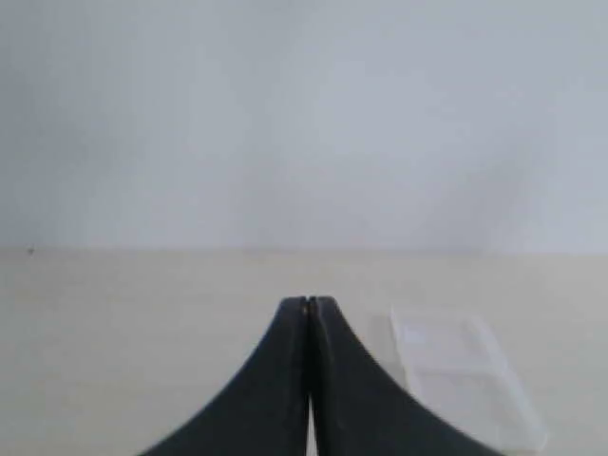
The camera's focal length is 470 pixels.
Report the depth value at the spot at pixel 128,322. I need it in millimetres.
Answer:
534mm.
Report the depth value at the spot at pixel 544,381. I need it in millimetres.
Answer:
498mm.
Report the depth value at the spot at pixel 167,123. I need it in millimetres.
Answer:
629mm.
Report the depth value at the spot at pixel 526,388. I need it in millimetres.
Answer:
486mm.
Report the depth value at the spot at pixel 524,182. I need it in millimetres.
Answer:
742mm.
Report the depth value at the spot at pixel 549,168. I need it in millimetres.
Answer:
738mm.
